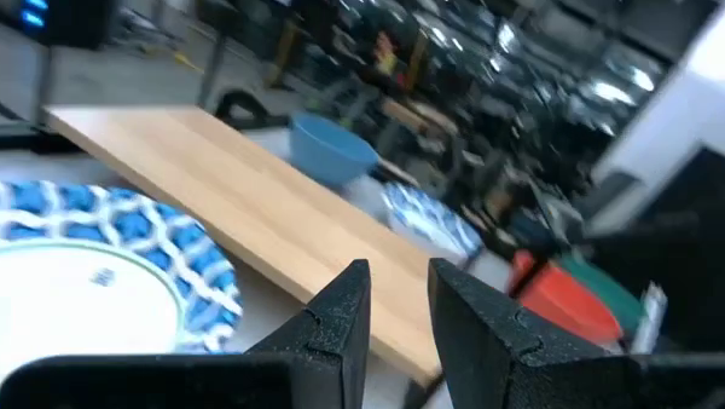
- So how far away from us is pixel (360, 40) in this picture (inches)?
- 143 in
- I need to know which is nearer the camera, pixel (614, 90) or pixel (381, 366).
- pixel (381, 366)
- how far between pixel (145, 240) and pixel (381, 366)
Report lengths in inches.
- 9 in
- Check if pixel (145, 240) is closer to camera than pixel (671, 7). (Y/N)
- Y
